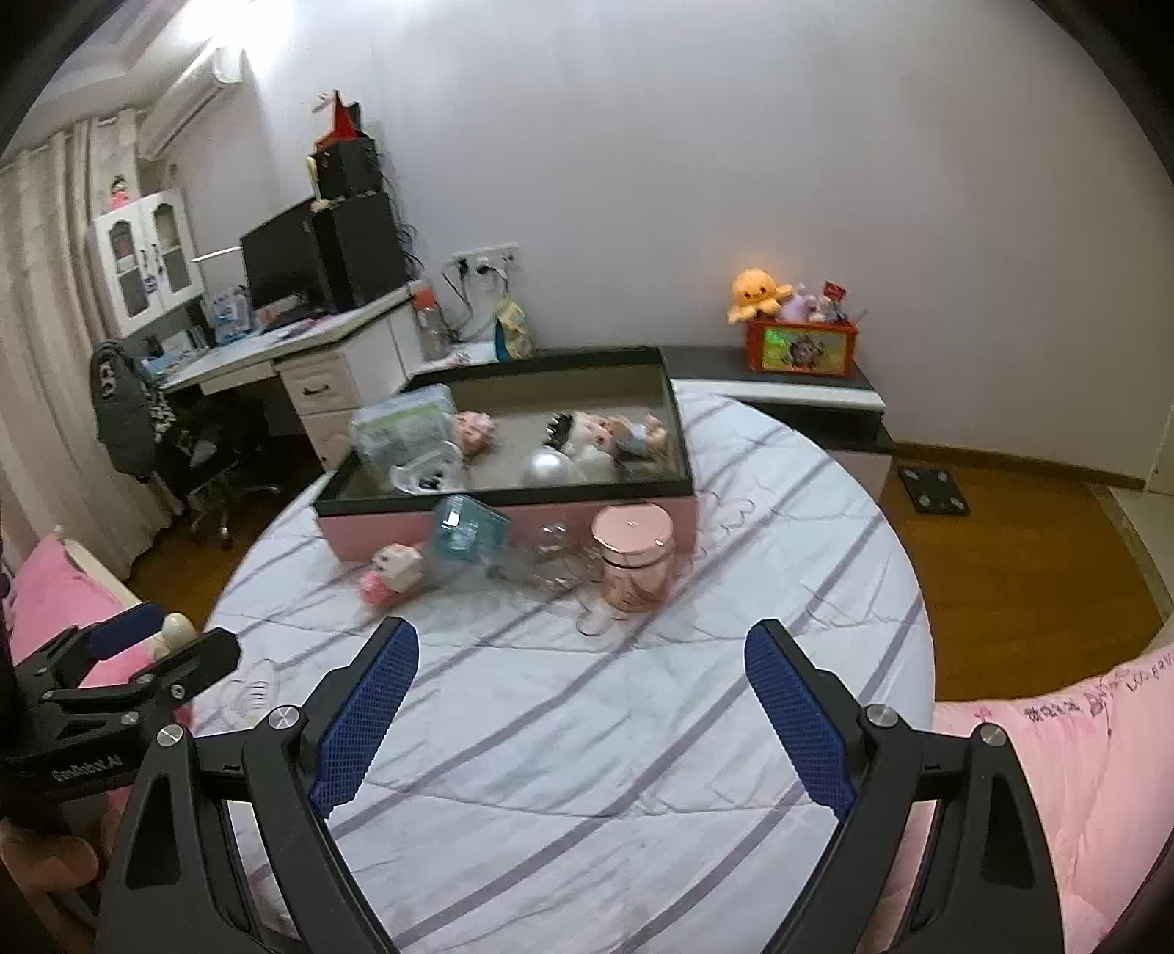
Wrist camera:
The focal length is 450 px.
When the rose-gold cylinder and the silver ball are compared by distance to the camera, the closer is the rose-gold cylinder.
A grasp on the rose-gold cylinder requires a jaw opening of about 0.038 m.
